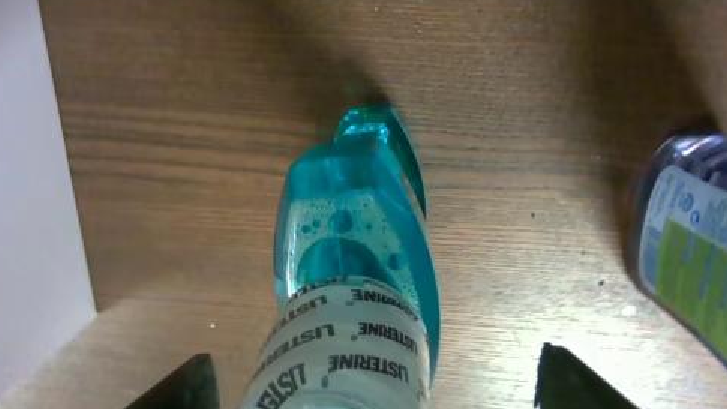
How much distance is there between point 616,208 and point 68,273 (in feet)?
0.906

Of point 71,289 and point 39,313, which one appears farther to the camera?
point 71,289

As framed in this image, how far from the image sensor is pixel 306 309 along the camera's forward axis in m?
0.087

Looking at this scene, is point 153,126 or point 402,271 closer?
point 402,271

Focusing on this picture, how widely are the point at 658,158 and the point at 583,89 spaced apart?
0.047m

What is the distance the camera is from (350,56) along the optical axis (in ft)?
0.729

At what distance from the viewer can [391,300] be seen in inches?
3.57

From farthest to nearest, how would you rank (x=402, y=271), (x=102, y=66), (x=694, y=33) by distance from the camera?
1. (x=102, y=66)
2. (x=694, y=33)
3. (x=402, y=271)

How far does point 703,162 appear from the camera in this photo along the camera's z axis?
0.628 ft

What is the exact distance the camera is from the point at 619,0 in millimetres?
209

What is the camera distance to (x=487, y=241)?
24.3 centimetres

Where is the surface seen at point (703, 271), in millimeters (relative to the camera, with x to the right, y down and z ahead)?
(122, 24, 175)

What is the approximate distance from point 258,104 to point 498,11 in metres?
0.117

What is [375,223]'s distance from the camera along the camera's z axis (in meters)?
0.107

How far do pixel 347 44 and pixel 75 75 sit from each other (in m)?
0.133

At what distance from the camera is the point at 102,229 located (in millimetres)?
255

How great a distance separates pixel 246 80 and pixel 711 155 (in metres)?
0.201

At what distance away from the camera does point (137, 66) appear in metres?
0.230

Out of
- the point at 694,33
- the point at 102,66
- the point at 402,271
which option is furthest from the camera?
the point at 102,66

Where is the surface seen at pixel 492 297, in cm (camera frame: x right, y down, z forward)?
(6.6, 4.8, 25.1)

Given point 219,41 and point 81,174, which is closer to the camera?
point 219,41

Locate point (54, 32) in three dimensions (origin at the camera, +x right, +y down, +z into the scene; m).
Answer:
(-0.147, -0.082, 0.228)

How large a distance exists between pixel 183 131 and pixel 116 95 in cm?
3.7
